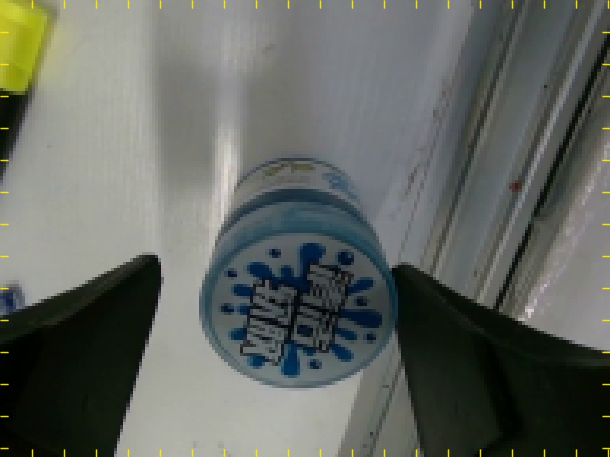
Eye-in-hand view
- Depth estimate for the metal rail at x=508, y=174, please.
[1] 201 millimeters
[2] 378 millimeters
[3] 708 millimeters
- 1
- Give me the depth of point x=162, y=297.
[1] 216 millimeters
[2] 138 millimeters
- 1
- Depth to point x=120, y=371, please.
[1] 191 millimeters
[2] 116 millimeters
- 2
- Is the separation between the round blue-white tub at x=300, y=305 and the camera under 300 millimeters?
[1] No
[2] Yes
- 2
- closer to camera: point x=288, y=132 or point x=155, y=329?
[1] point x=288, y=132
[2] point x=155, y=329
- 1
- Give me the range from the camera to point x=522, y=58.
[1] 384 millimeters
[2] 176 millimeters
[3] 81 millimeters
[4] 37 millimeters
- 2
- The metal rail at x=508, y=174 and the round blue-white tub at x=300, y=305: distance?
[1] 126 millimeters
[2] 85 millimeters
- 1
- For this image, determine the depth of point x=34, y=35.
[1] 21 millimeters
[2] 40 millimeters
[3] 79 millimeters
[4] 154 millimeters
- 4
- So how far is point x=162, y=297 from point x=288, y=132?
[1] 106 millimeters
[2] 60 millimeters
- 1
